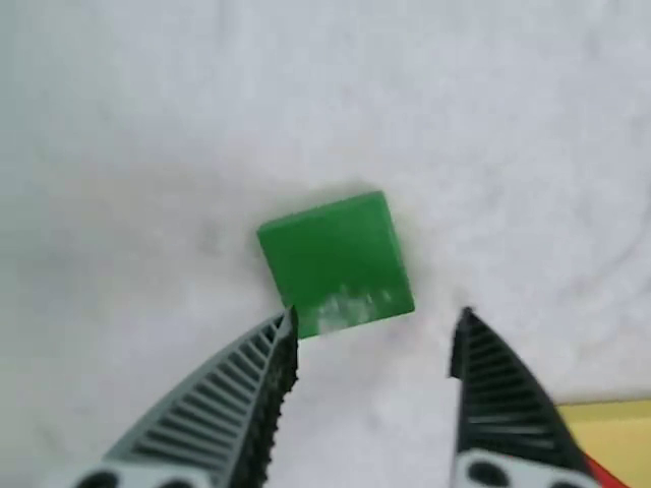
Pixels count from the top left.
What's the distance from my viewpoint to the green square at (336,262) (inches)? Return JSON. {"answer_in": 5.0}
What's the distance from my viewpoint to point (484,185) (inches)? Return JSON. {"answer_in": 5.0}
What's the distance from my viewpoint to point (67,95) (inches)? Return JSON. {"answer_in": 4.8}
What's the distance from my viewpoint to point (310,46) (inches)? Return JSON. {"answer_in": 4.6}
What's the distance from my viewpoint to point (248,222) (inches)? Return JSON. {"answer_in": 5.2}
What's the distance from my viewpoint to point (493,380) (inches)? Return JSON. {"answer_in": 3.8}
